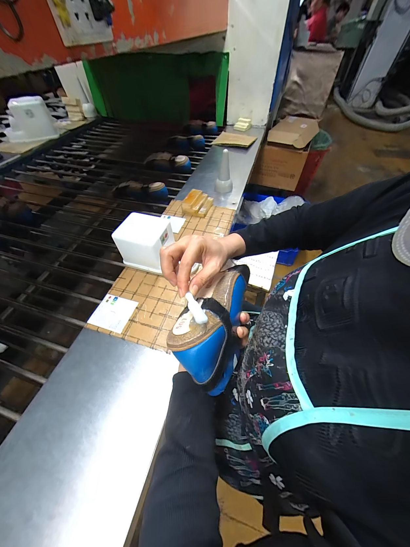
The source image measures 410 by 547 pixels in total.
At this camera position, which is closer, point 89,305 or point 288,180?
point 89,305

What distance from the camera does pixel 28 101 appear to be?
1018 millimetres

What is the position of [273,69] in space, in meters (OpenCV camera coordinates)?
(0.385, -1.140, 1.079)

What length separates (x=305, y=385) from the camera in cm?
14.6

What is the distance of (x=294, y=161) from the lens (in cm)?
130.3

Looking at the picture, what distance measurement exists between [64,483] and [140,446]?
0.372ft

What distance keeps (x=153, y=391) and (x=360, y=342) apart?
0.335m

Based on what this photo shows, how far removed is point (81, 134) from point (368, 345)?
175.1cm

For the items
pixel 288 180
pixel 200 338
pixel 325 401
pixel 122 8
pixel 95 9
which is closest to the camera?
pixel 325 401

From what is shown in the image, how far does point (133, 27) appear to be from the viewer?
47.1cm

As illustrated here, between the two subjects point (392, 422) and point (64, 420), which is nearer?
point (392, 422)

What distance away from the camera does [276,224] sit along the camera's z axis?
1.195 ft

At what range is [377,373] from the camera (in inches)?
4.34

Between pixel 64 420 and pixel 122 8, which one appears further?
pixel 122 8

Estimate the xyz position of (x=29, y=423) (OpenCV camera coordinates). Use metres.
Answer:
(-0.293, 0.250, 0.323)

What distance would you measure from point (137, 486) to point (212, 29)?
1.412m

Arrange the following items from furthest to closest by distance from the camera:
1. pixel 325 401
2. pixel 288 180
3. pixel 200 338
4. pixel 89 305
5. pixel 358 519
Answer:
pixel 288 180, pixel 89 305, pixel 200 338, pixel 325 401, pixel 358 519

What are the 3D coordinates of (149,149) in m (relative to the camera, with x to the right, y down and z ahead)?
(-0.338, -0.749, 1.171)

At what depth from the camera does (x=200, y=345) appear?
20.3cm

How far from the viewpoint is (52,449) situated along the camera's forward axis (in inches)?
11.92

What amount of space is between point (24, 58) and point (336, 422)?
50.2 centimetres

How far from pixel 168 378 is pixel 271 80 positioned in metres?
1.550

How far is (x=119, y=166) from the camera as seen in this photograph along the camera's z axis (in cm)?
96.9
